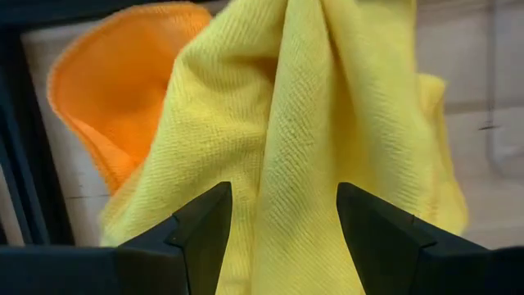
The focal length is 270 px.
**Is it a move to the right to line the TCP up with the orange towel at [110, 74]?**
No

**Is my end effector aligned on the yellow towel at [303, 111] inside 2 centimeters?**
No

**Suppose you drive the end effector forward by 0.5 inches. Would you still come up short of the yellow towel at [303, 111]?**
Yes

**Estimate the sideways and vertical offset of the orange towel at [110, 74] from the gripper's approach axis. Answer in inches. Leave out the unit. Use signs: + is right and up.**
(-3.6, 1.8)

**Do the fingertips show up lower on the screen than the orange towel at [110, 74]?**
Yes

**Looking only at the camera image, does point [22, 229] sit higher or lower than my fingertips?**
Lower

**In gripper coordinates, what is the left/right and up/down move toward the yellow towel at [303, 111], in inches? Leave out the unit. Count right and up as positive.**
(0.3, 1.2)

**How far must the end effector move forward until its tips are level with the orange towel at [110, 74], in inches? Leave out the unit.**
1.9

